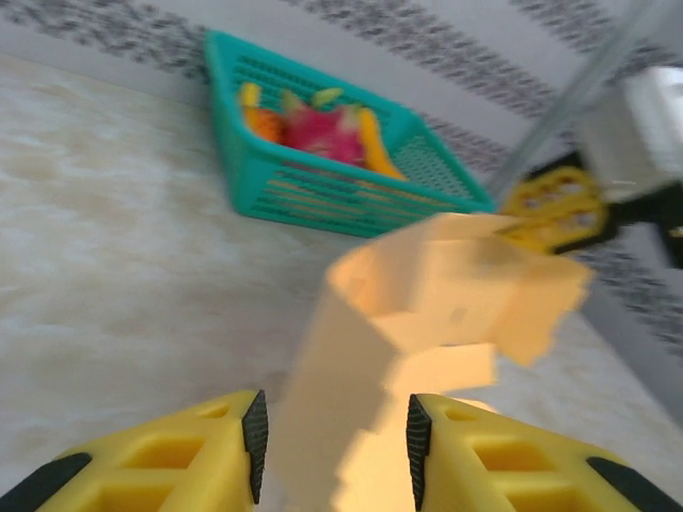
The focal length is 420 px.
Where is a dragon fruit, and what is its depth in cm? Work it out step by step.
Pixel: (326, 133)
Opposite edges: (285, 120), (359, 136)
Apparent size = √((359 − 285)² + (136 − 120)²) = 76 px
Physical size ≈ 8.9 cm
Distance from the camera = focal length × physical size ÷ apparent size = 420 × 8.9 ÷ 76 = 49.2 cm
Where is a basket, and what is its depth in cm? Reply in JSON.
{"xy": [281, 184], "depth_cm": 40.9}
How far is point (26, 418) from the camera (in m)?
0.226
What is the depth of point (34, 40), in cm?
45.3
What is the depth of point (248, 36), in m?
0.531
